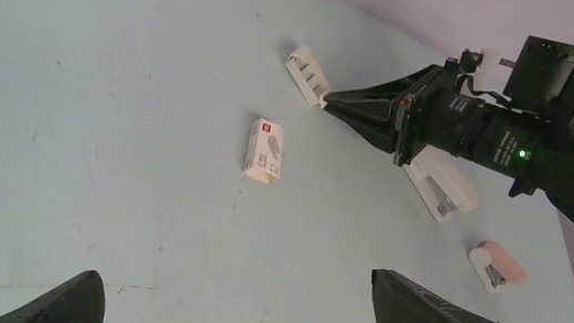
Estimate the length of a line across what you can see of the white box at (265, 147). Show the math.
Actual size ≈ 5.7 cm
Endpoints: (259, 181), (271, 122)
Apparent size = √((271 − 259)² + (181 − 122)²) = 60 px
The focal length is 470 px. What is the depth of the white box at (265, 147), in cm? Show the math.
Distance from the camera = focal length × actual size / apparent size = 470 × 5.7 / 60 = 44.6 cm
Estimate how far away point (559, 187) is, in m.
0.39
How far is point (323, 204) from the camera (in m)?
0.48
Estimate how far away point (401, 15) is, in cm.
63.9
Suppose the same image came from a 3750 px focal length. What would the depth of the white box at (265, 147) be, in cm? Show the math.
Distance from the camera = focal length × actual size / apparent size = 3750 × 5.7 / 60 = 356.2 cm
